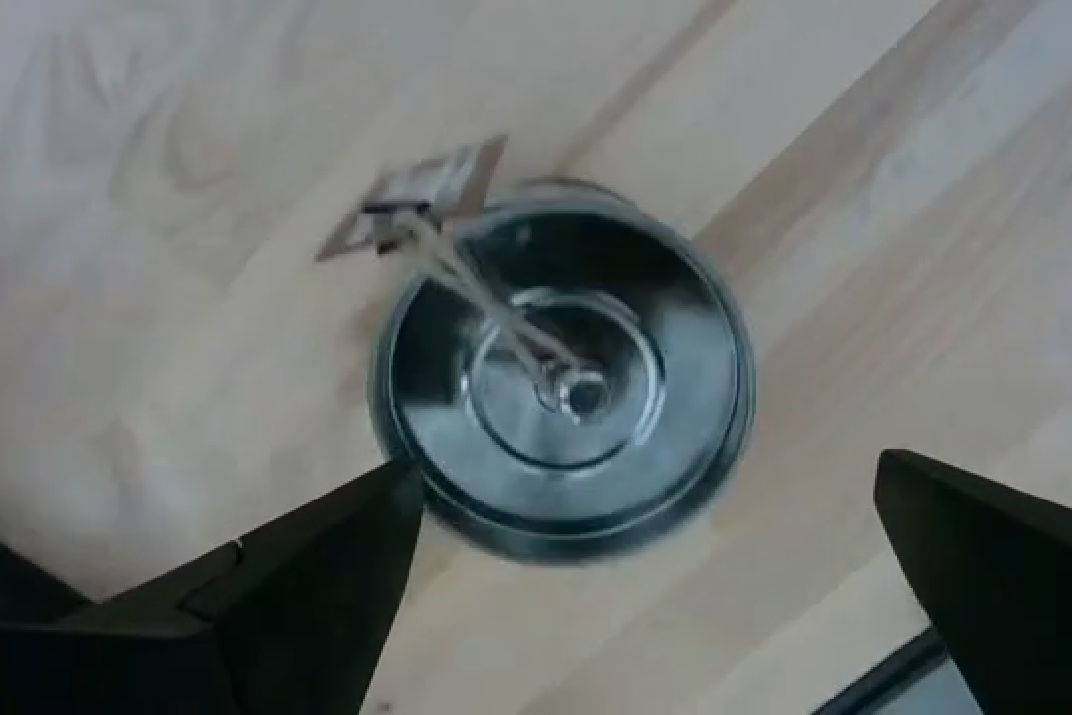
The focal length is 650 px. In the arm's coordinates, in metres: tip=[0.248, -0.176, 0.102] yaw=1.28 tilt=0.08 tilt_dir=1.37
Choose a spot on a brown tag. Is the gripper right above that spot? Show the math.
Brown tag: at (445, 181)
Spot straight below the gripper: (625, 420)
Gap right in the picture ≈ -0.044 m
Gap up in the picture ≈ 0.041 m
Picture right, in the arm's axes = (cos(yaw), sin(yaw)) = (cos(1.28), sin(1.28)) = (0.287, 0.958)
Picture up, in the arm's axes = (-sin(yaw), cos(yaw)) = (-0.958, 0.287)
Move = gap right × picture right + gap up × picture up = -0.044 × (0.287, 0.958) + 0.041 × (-0.958, 0.287) = (-0.052, -0.030) m
Target = tip + move = (0.248, -0.176) + (-0.052, -0.030) = (0.196, -0.206) m
Distance to move = √((-0.052)² + (-0.030)²) = 0.060 m
Lined up (within 0.02 m)? 0.060 ≥ 0.02, so no
